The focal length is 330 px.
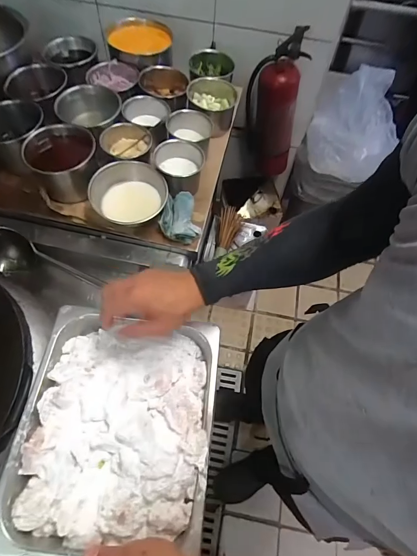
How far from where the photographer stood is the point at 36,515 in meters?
0.412

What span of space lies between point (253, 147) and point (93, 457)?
1.210 m

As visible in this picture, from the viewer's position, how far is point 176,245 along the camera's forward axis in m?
0.765

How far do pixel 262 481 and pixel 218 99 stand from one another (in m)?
1.304

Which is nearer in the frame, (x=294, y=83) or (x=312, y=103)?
(x=294, y=83)

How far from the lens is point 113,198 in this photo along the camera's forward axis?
0.724m

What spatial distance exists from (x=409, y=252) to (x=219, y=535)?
4.159 ft

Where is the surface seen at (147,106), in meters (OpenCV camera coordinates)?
(-0.159, -0.445, 0.864)

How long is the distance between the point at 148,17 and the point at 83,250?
0.715 m

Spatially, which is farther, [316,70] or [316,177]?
[316,177]

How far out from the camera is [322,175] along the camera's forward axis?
4.119ft

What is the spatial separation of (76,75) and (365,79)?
86.9cm

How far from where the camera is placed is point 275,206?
1.423 metres

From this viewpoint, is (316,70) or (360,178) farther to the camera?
(360,178)

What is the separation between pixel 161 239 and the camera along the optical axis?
757mm

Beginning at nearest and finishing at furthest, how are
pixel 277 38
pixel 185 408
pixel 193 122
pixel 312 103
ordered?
pixel 185 408 → pixel 193 122 → pixel 277 38 → pixel 312 103

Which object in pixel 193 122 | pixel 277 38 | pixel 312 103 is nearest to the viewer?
pixel 193 122

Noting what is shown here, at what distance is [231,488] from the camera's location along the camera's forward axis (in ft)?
3.919

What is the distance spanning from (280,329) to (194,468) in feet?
3.682

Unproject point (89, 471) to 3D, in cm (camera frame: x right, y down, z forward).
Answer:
(-16.2, 26.3, 44.4)

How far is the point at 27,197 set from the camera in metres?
0.783

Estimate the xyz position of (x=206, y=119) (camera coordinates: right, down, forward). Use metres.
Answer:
(-0.005, -0.403, 0.845)

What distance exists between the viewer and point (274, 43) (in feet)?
3.398
